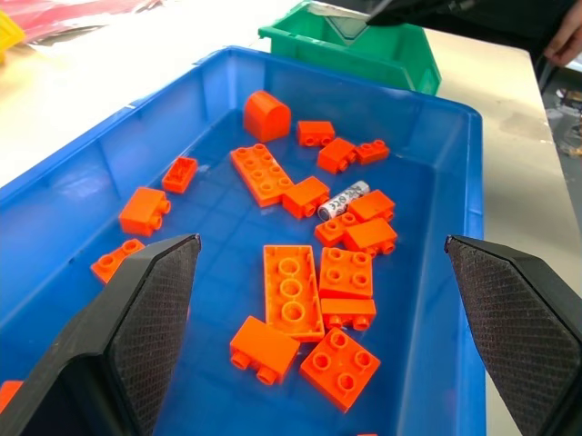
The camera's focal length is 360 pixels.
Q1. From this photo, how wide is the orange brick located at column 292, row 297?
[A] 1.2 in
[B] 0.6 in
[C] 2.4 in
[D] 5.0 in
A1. A

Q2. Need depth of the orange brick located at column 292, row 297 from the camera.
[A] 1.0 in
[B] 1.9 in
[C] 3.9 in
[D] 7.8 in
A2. D

